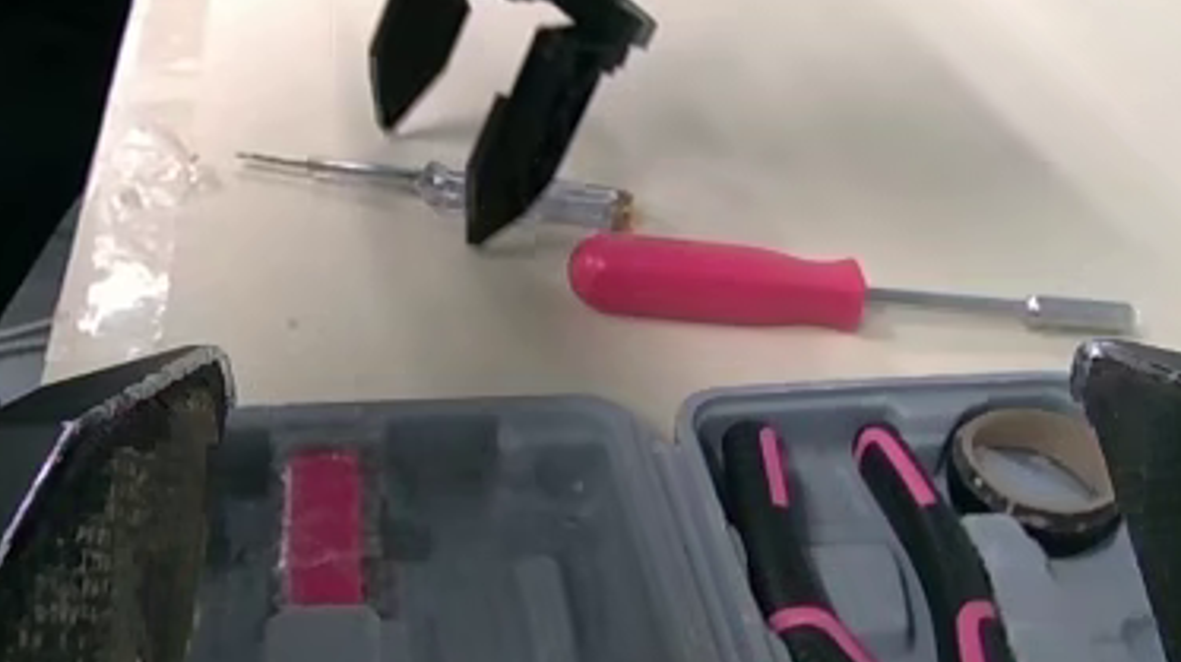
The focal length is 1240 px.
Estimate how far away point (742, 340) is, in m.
0.353
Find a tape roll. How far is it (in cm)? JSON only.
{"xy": [1065, 524], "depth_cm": 28.5}
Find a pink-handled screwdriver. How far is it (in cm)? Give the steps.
Pixel: (622, 277)
Endpoints: (570, 270), (1134, 321)
Apparent span = sqrt((1134 - 570)**2 + (321 - 270)**2) = 566 px
Actual span ~ 17.1 cm
Depth = focal length * actual span / apparent span = 1240 * 17.1 / 566 = 37.5 cm
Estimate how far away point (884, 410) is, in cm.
30.7
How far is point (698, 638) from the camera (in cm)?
25.2
